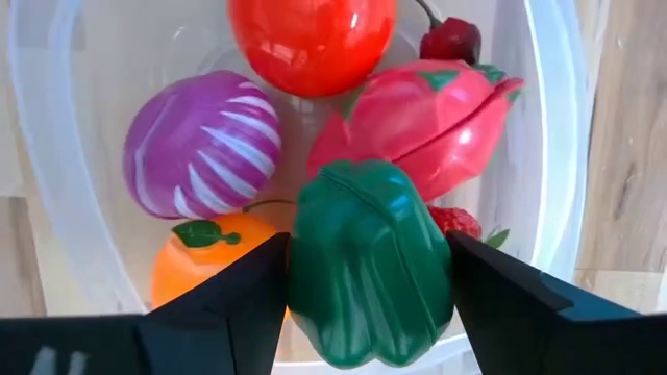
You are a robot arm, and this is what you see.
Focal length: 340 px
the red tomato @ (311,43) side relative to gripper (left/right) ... Left.
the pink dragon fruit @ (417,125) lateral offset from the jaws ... Right: 0.5 inches.
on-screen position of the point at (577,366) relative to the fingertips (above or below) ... Below.
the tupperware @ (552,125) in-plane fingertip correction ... Right: 3.2 inches and up: 1.2 inches.
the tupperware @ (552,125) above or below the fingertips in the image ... Above.
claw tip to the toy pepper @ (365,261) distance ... 1.1 inches.
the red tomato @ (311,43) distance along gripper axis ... 0.5 inches.
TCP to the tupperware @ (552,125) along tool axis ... 2.0 inches.
